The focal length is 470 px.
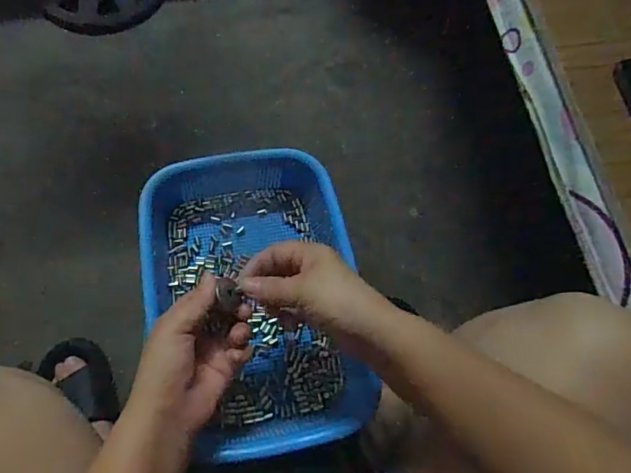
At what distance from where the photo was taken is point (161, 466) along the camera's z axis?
0.33 meters

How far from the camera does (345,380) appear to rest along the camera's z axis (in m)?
0.51

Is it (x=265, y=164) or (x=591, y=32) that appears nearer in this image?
(x=265, y=164)

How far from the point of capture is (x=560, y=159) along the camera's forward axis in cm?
52.9

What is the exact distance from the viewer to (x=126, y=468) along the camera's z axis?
12.78 inches

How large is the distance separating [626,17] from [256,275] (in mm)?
577

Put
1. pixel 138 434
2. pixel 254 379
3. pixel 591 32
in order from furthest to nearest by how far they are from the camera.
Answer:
pixel 591 32 > pixel 254 379 > pixel 138 434

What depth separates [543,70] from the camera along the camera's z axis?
1.774ft

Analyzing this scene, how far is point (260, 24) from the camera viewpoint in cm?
95.6

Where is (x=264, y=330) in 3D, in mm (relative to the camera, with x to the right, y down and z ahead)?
(-58, 99, 512)

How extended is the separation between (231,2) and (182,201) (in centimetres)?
61.5

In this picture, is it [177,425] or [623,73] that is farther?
[623,73]

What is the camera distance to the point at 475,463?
408mm

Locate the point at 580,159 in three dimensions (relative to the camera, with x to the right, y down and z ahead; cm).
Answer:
(26.3, -8.2, 51.4)

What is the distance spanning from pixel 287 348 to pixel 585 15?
59.4 cm

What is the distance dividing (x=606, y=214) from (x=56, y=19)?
0.96 m

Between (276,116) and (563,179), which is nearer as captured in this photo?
(563,179)

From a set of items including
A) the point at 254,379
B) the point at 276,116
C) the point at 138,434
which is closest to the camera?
the point at 138,434

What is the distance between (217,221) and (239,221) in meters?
0.03

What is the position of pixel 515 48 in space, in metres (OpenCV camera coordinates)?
(0.229, -0.222, 0.566)

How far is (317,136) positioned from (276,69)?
7.10 inches

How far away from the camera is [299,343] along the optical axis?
20.28 inches

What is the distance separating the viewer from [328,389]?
0.51m
